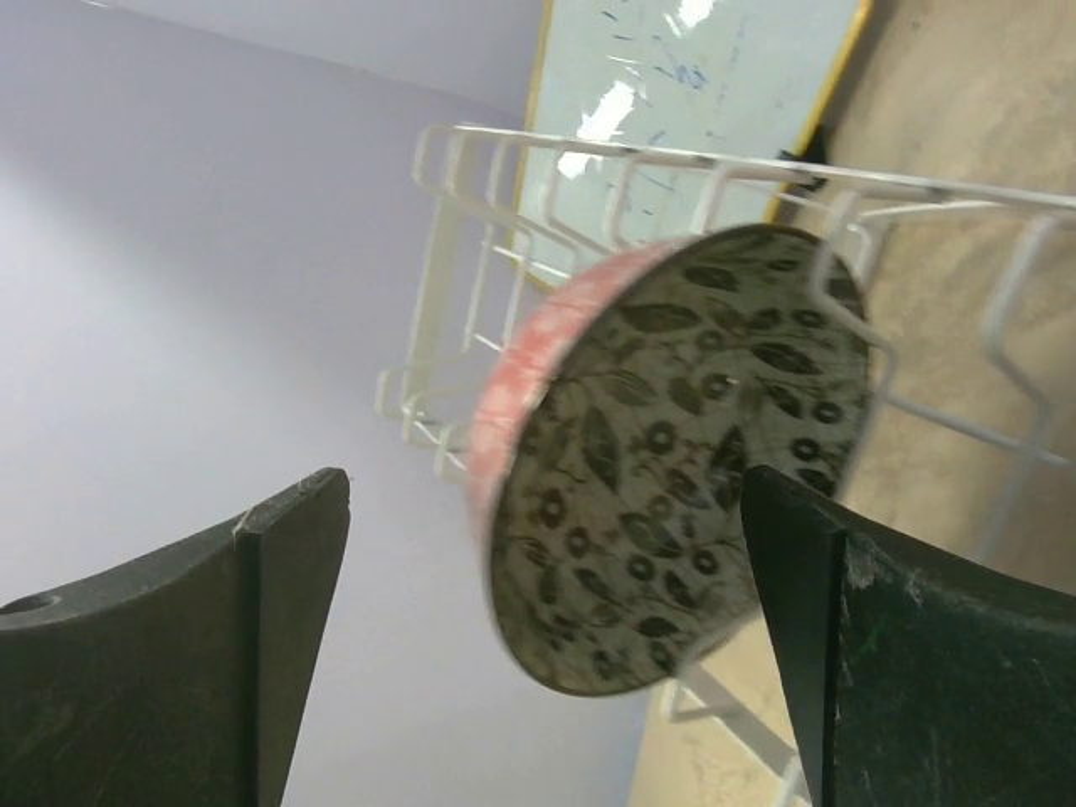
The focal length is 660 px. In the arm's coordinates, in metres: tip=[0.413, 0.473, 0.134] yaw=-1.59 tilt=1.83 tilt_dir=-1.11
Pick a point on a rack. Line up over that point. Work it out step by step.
Rack: pixel (464, 163)
Spot straight below the gripper: (1063, 636)
Offset right in the picture ≈ 0.161 m, after correcting for the viewing angle (in raw pixels, the point is left of the landing spot)
Offset up in the picture ≈ 0.157 m
Picture right, in the arm's axes = (cos(yaw), sin(yaw)) = (cos(-1.59), sin(-1.59)) = (-0.019, -1.000)
Picture up, in the arm's axes = (-sin(yaw), cos(yaw)) = (1.000, -0.019)
Move = offset right × picture right + offset up × picture up = 0.161 × (-0.019, -1.000) + 0.157 × (1.000, -0.019) = (0.154, -0.164) m
Target = tip + move = (0.413, 0.473) + (0.154, -0.164) = (0.567, 0.309) m
Length of the move = √(0.154² + (-0.164)²) = 0.225 m
Lined up before moving (within 0.02 m)? 0.225 ≥ 0.02, so no
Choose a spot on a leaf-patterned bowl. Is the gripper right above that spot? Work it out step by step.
Leaf-patterned bowl: pixel (685, 365)
Spot straight below the gripper: (1063, 636)
Offset right in the picture ≈ 0.046 m, after correcting for the viewing angle (in raw pixels, the point is left of the landing spot)
Offset up in the picture ≈ 0.033 m
Picture right, in the arm's axes = (cos(yaw), sin(yaw)) = (cos(-1.59), sin(-1.59)) = (-0.019, -1.000)
Picture up, in the arm's axes = (-sin(yaw), cos(yaw)) = (1.000, -0.019)
Move = offset right × picture right + offset up × picture up = 0.046 × (-0.019, -1.000) + 0.033 × (1.000, -0.019) = (0.032, -0.047) m
Target = tip + move = (0.413, 0.473) + (0.032, -0.047) = (0.445, 0.426) m
Length of the move = √(0.032² + (-0.047)²) = 0.057 m
Lined up (within 0.02 m)? 0.057 ≥ 0.02, so no
